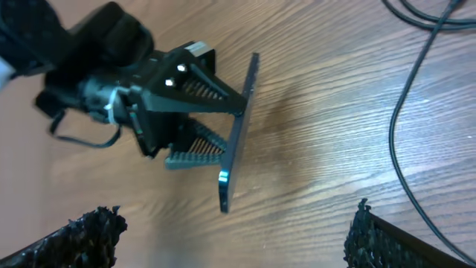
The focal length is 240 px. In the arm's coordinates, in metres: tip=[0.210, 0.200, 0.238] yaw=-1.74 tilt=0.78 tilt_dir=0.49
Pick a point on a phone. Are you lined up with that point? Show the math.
Phone: pixel (238, 127)
Where the gripper would land if lowered vertically: (339, 188)
Gap right in the picture ≈ -0.050 m
Gap up in the picture ≈ 0.056 m
Picture right, in the arm's axes = (cos(yaw), sin(yaw)) = (cos(-1.74), sin(-1.74)) = (-0.168, -0.986)
Picture up, in the arm's axes = (-sin(yaw), cos(yaw)) = (0.986, -0.168)
Move = gap right * picture right + gap up * picture up = -0.050 * (-0.168, -0.986) + 0.056 * (0.986, -0.168) = (0.064, 0.040) m
Target = tip + move = (0.210, 0.200) + (0.064, 0.040) = (0.274, 0.240) m
Distance to move = sqrt(0.064^2 + 0.040^2) = 0.075 m
Lined up (within 0.02 m)? 0.075 >= 0.02, so no
